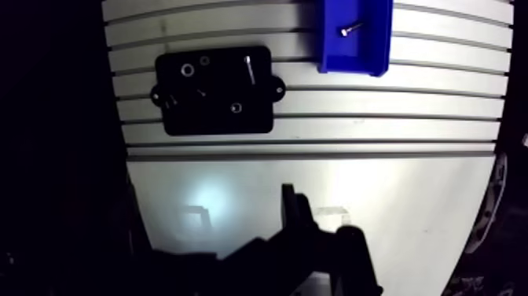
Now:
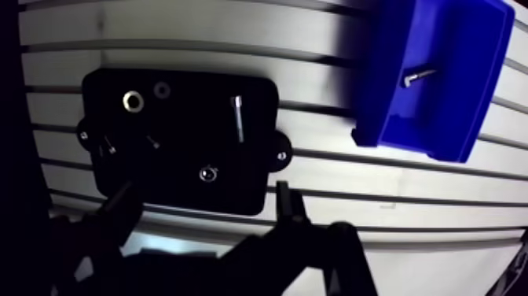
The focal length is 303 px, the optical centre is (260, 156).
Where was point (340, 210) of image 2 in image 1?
[326, 127]
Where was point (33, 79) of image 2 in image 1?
[117, 67]
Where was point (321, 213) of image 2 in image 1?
[314, 132]
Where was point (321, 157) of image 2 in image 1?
[305, 90]
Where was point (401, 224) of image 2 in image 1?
[374, 135]
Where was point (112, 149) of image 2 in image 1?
[175, 102]
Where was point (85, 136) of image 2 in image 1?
[156, 96]
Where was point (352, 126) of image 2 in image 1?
[317, 65]
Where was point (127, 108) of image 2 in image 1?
[184, 74]
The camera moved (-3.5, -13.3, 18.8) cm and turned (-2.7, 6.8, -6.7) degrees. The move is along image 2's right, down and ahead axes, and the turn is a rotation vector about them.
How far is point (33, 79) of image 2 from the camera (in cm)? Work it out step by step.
In image 1: (117, 67)
Lens distortion: too large to triangulate
Depth by eye ≈ 27.4 cm
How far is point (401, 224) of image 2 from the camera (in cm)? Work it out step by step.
In image 1: (374, 135)
Lens distortion: too large to triangulate
Depth by eye ≈ 36.3 cm
